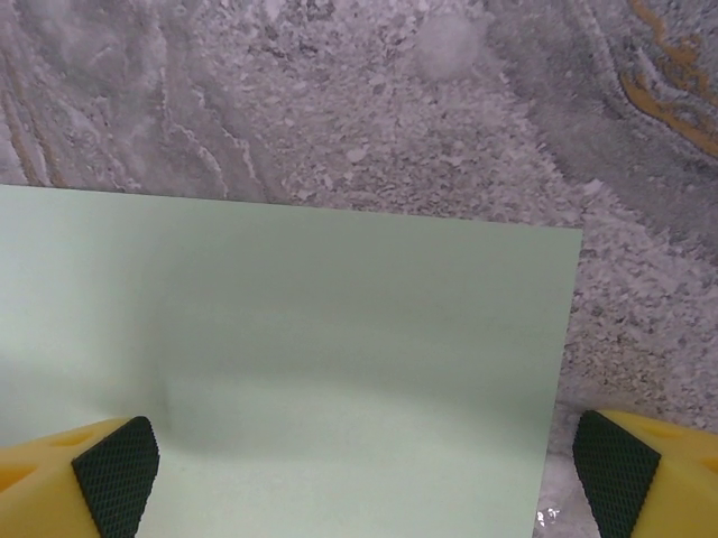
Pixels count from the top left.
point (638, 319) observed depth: 3.5in
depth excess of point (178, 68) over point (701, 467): 1.0in
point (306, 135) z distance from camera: 3.6in
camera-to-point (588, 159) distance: 3.3in
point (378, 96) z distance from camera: 3.4in
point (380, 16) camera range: 3.3in
